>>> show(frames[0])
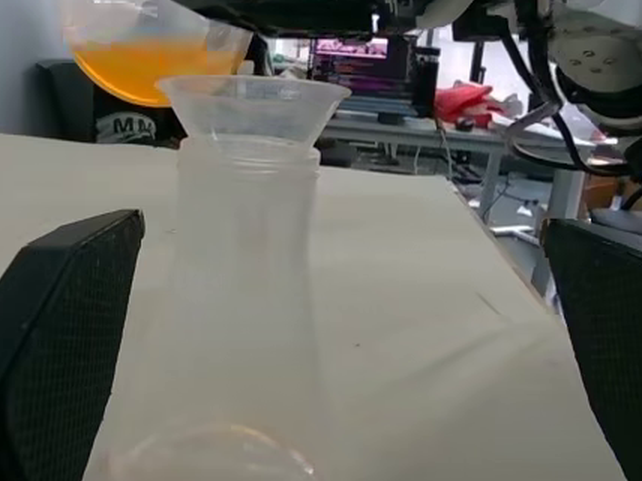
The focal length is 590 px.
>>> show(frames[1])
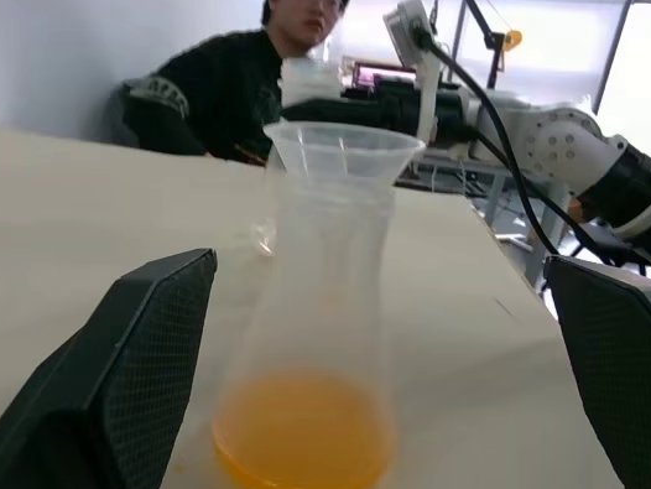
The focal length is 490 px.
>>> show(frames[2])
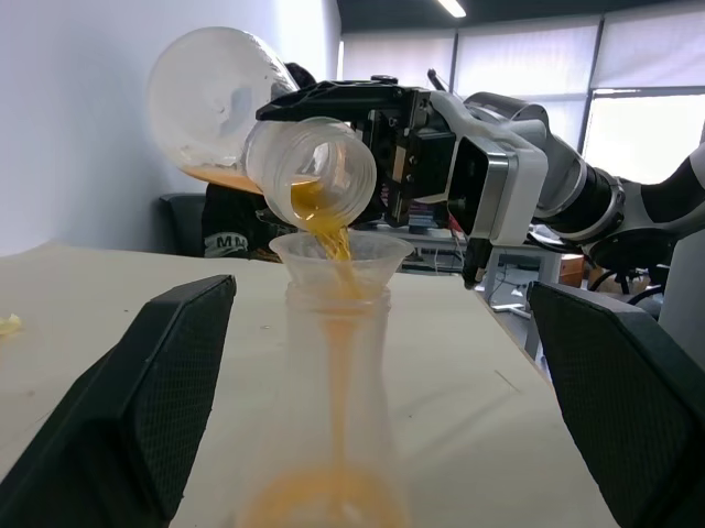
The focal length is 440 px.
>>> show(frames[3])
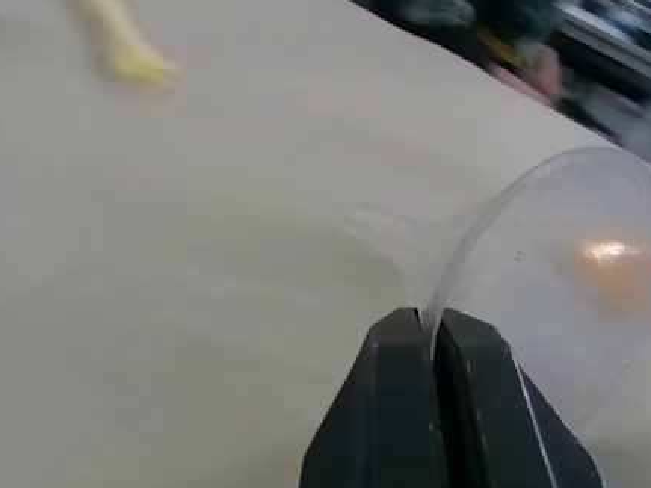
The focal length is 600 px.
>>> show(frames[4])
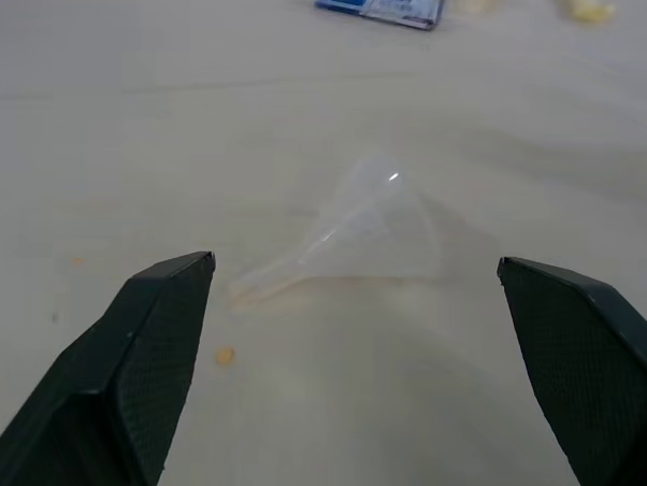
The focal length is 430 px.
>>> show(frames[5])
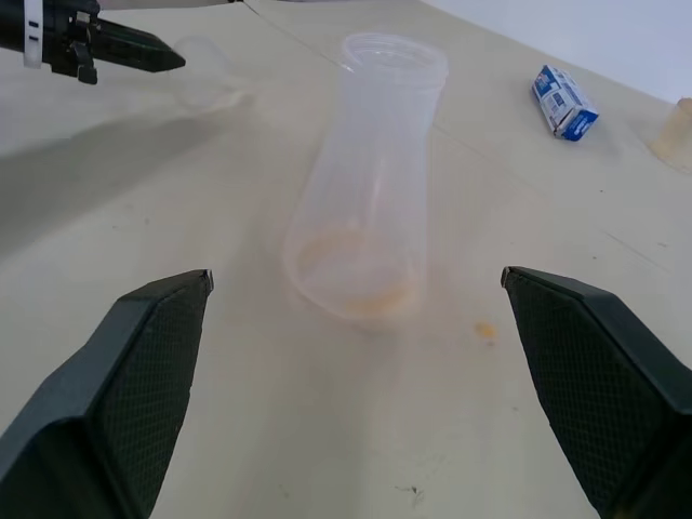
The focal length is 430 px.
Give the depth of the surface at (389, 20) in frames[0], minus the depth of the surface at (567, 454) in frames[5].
5.8 in.

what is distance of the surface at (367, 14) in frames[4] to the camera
18.2 in.

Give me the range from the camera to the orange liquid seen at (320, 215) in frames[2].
8.1 in.

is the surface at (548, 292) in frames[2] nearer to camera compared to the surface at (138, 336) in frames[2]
No.

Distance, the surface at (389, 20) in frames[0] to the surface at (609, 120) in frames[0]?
7.9 in.

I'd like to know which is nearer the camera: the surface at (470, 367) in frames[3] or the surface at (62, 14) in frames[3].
The surface at (470, 367) in frames[3].

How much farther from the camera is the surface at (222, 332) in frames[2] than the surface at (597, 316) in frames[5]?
0.9 in.

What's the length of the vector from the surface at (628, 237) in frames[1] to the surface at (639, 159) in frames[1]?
2.3 in.

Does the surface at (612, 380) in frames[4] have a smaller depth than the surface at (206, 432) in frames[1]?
Yes.

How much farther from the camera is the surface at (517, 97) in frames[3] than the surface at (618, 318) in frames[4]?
29.3 in.

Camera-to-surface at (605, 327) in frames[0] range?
3.3 in.

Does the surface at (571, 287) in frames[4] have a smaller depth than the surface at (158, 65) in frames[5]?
Yes.

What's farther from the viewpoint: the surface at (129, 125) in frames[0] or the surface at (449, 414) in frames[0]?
The surface at (129, 125) in frames[0].

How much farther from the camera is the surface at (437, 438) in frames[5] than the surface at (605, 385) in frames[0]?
4.4 in.

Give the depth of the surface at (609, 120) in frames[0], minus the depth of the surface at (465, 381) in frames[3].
11.3 in.

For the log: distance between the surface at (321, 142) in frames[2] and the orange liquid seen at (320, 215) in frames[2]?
1.3 in.

